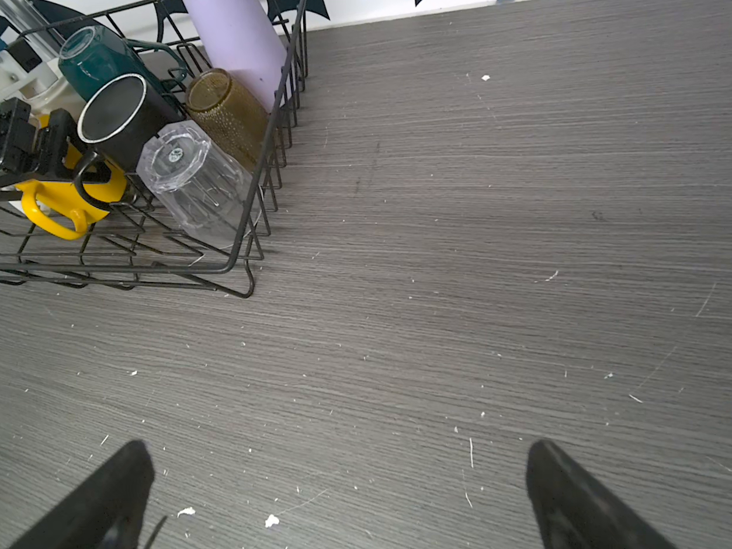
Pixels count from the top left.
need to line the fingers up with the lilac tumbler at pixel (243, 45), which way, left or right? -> left
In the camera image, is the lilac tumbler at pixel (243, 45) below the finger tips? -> no
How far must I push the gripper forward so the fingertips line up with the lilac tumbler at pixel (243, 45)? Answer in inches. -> approximately 14.1 inches
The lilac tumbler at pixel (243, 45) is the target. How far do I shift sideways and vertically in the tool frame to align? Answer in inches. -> 4.2 inches to the left and 2.8 inches up
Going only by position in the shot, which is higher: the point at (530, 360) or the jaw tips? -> the point at (530, 360)
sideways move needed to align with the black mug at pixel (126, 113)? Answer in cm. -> 20.6 centimeters to the left
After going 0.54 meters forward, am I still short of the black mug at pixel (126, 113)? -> no
